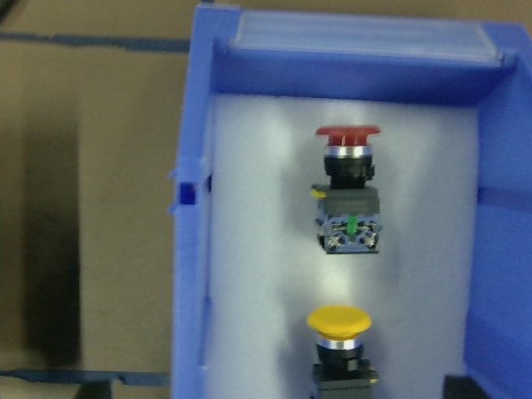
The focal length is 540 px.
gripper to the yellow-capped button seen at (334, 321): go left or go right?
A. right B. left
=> A. right
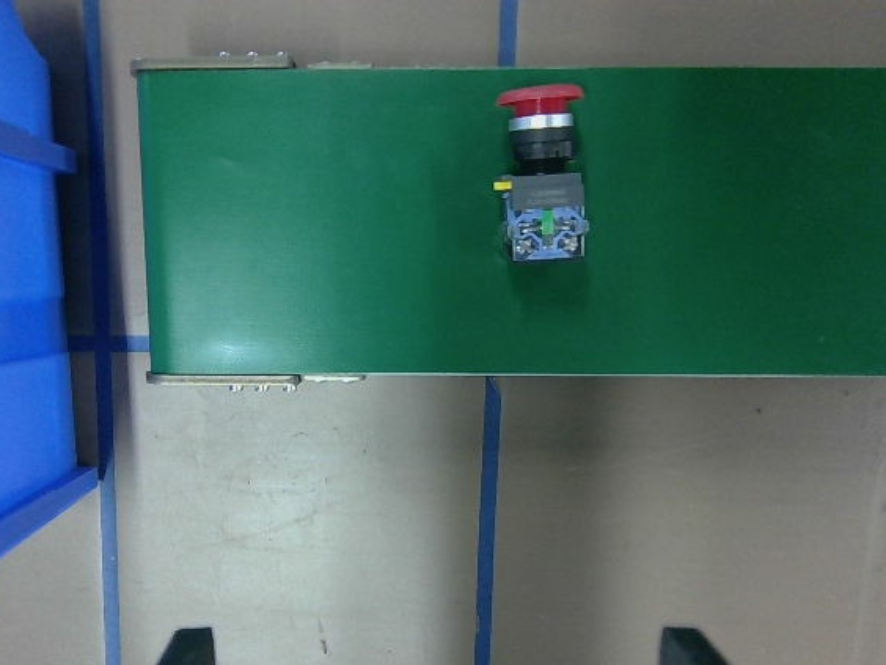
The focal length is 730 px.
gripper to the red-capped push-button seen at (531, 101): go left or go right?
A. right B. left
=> A. right
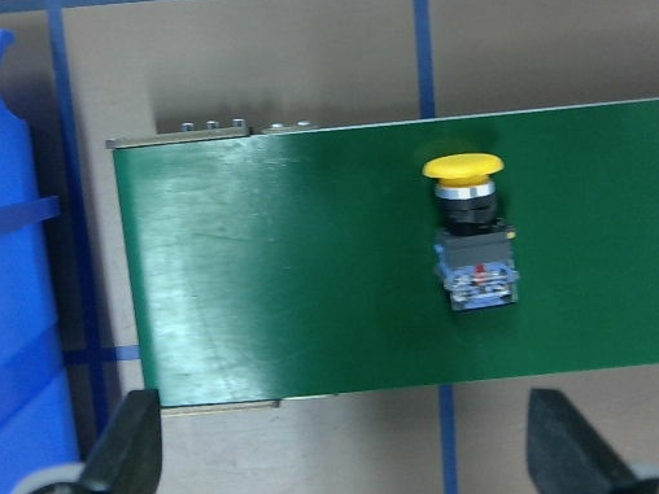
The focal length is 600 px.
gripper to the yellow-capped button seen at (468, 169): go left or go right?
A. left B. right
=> B. right
